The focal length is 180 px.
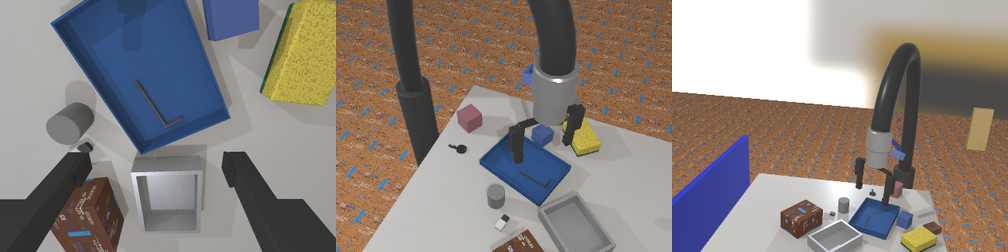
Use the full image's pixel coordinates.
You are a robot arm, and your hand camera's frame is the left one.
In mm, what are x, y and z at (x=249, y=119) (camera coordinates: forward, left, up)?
(235, -104, 8)

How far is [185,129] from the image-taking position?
0.238m

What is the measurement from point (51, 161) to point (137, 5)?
0.790ft

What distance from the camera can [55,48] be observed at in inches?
7.87

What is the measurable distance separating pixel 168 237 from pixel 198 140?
221 mm

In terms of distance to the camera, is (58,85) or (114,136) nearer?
(58,85)

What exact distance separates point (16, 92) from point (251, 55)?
0.916ft

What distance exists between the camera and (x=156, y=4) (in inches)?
6.99

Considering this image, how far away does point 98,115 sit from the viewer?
235mm

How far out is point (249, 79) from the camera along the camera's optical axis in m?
0.212

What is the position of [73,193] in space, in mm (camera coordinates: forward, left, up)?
(259, 135, -97)

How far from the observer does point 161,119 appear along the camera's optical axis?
229mm

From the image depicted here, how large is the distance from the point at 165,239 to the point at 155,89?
29.4cm

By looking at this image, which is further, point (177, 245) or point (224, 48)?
point (177, 245)

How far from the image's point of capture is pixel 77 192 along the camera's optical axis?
10.28 inches

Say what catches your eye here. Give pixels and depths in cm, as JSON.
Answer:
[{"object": "plug", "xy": [82, 148], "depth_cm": 24.8}, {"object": "cylinder", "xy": [70, 123], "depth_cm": 19.4}, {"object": "cube", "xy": [230, 18], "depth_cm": 15.2}, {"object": "box", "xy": [89, 219], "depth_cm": 24.4}, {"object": "tray", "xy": [149, 58], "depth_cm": 20.0}, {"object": "sponge", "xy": [304, 55], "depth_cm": 17.1}]

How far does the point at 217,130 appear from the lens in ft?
0.796

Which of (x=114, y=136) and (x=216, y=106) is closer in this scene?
(x=216, y=106)
